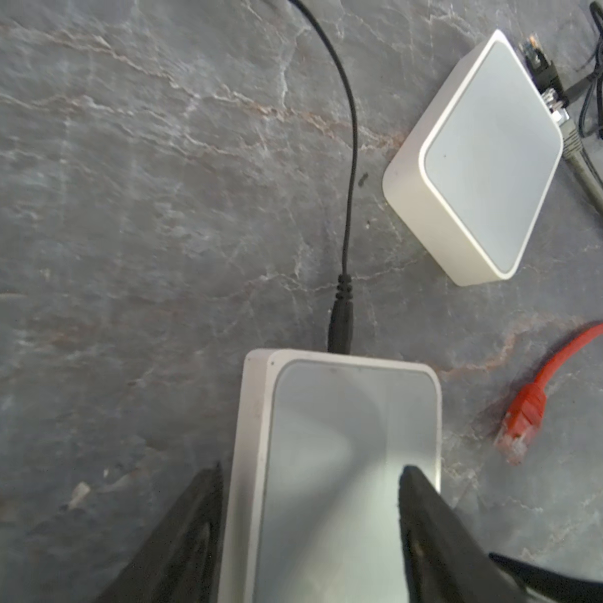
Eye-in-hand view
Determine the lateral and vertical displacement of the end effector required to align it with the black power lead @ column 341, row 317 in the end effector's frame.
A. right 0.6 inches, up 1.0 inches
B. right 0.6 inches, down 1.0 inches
A. right 0.6 inches, up 1.0 inches
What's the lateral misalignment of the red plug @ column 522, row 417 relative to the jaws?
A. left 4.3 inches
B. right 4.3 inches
B. right 4.3 inches
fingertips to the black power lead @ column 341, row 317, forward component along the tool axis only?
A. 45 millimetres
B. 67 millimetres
A. 45 millimetres
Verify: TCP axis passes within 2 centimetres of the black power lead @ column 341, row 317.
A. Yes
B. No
B. No
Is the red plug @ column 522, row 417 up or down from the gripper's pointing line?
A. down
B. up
A. down
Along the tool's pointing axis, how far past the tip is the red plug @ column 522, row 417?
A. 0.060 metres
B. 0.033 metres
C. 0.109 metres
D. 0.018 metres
A. 0.060 metres
